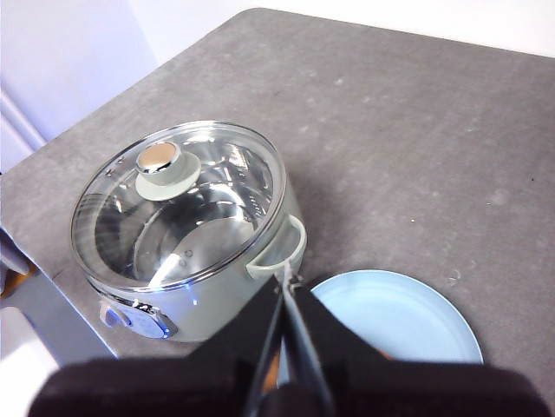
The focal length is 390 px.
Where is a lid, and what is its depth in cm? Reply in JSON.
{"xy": [182, 178], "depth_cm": 39.1}
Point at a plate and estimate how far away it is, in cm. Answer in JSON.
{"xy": [400, 316], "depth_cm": 42.8}
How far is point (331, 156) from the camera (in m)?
0.614
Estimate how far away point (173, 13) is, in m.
1.299
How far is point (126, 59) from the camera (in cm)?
150.1
